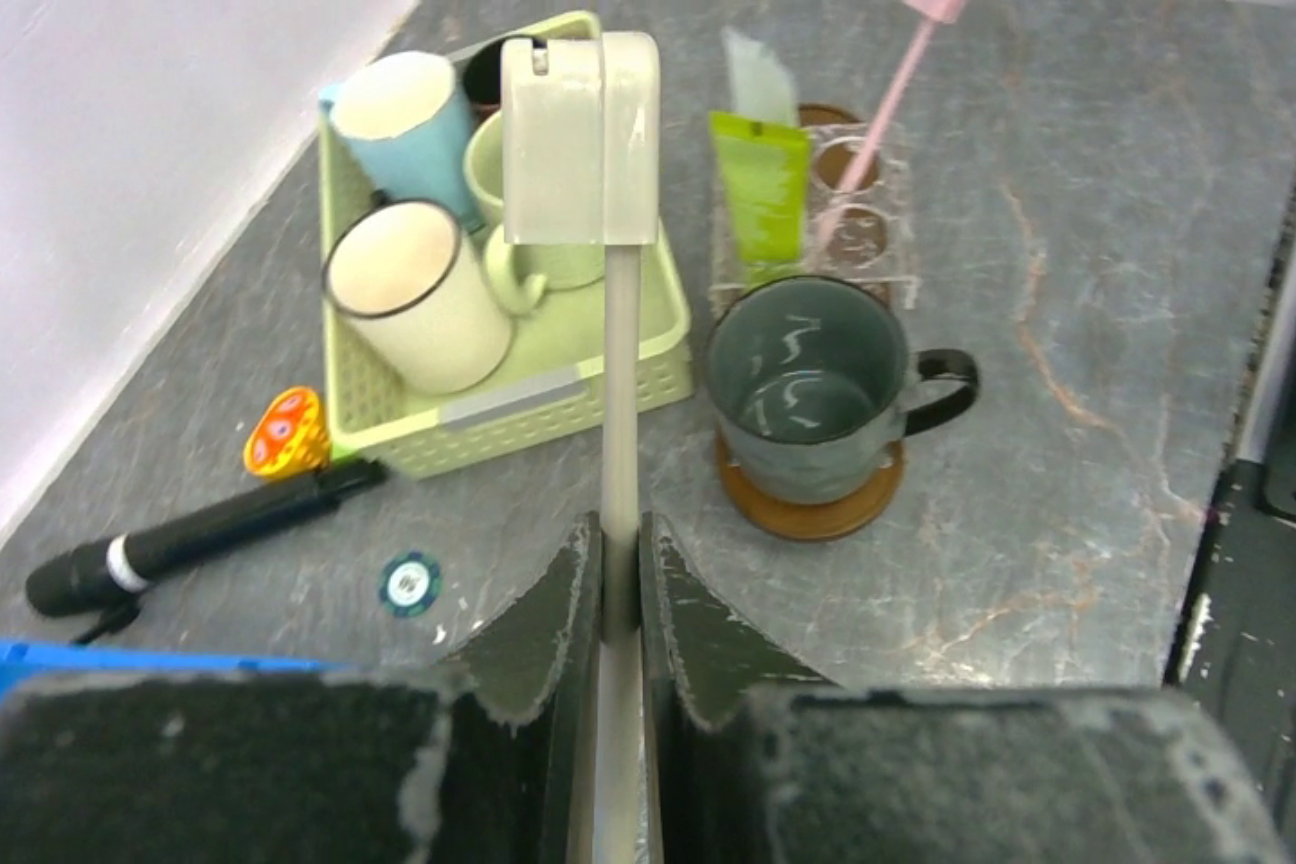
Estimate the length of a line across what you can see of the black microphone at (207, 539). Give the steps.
Real size ≈ 22.9 cm
Endpoints: (28, 599), (380, 483)
Apparent size = sqrt((380 - 28)^2 + (599 - 483)^2) = 371 px
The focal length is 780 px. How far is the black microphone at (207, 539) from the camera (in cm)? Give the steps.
Distance from the camera = focal length * real size / apparent size = 780 * 22.9 / 371 = 48.1 cm
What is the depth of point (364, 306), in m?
0.457
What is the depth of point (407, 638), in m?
0.460
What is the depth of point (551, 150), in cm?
10.7
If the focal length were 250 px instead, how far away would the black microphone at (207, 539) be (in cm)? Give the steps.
Distance from the camera = focal length * real size / apparent size = 250 * 22.9 / 371 = 15.4 cm
